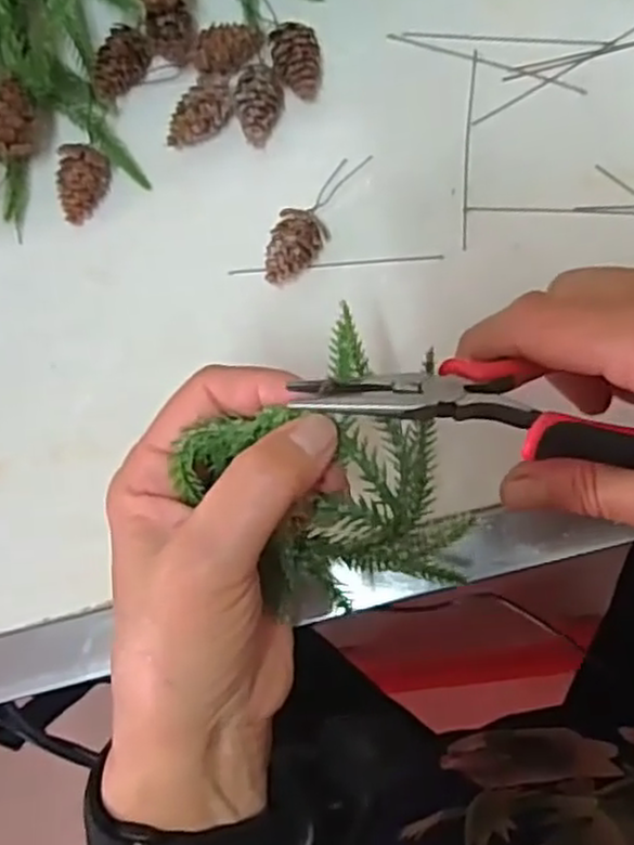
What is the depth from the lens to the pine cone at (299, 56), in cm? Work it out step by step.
Edge pixels: (291, 21), (302, 100)
True size across the view ≈ 3.8 cm
Size in the image = √((302 − 291)² + (100 − 21)²) = 80 px
Focal length ≈ 800 px
Distance = focal length × true size / size in the image = 800 × 3.8 / 80 = 38.0 cm
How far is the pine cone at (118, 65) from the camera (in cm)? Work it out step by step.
Edge pixels: (143, 32), (98, 99)
True size across the view ≈ 3.9 cm
Size in the image = √((143 − 98)² + (99 − 32)²) = 81 px
Distance = focal length × true size / size in the image = 800 × 3.9 / 81 = 38.5 cm
